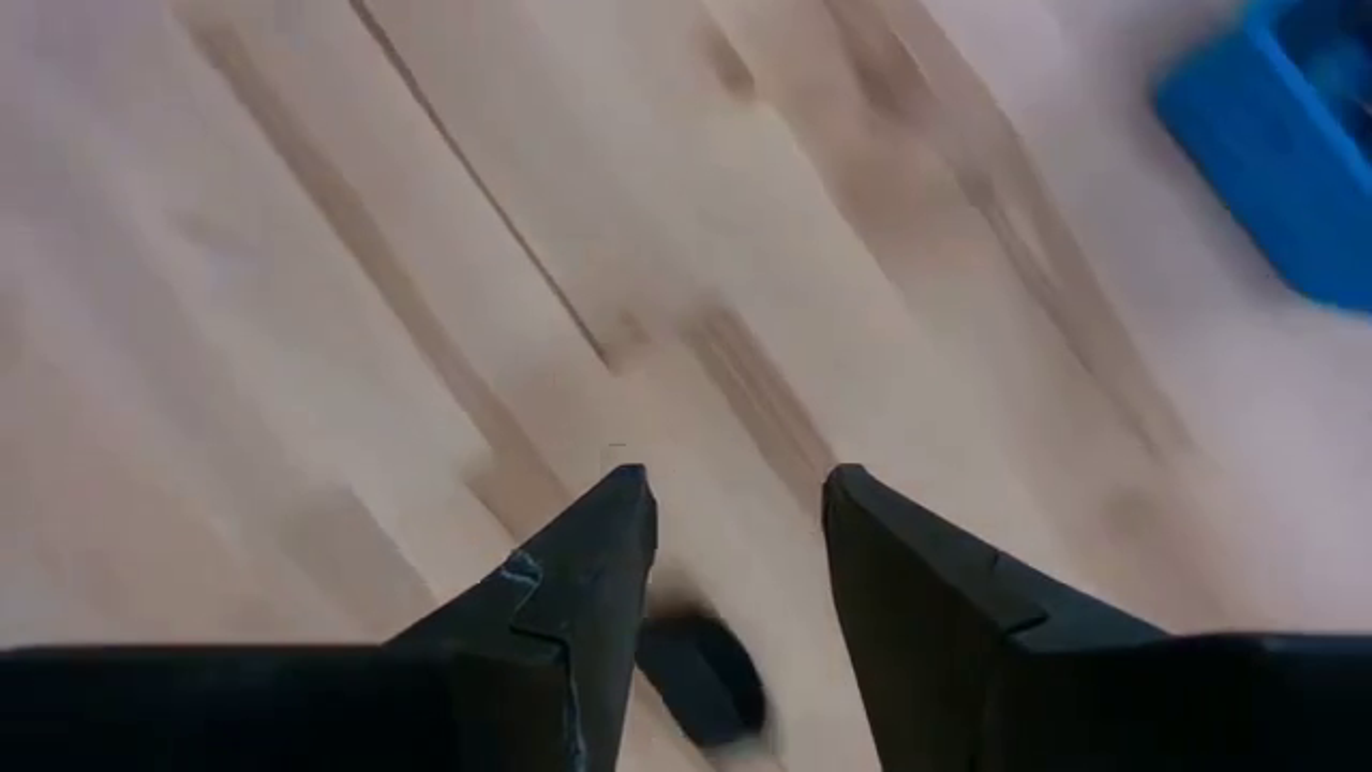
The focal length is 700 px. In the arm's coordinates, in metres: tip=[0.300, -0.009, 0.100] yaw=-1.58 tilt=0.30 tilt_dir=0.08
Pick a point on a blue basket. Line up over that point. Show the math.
Blue basket: at (1265, 99)
Spot straight below the gripper: (725, 416)
Gap right in the image: about 0.133 m
Gap up in the image: about 0.084 m
Image right, in the arm's axes = (cos(yaw), sin(yaw)) = (cos(-1.58), sin(-1.58)) = (-0.009, -1.000)
Image up, in the arm's axes = (-sin(yaw), cos(yaw)) = (1.000, -0.009)
Move = gap right * image right + gap up * image up = 0.133 * (-0.009, -1.000) + 0.084 * (1.000, -0.009) = (0.083, -0.134) m
Target = tip + move = (0.300, -0.009) + (0.083, -0.134) = (0.383, -0.143) m
Distance to move = sqrt(0.083^2 + (-0.134)^2) = 0.158 m
Already lined up (within 0.02 m)? 0.158 >= 0.02, so no
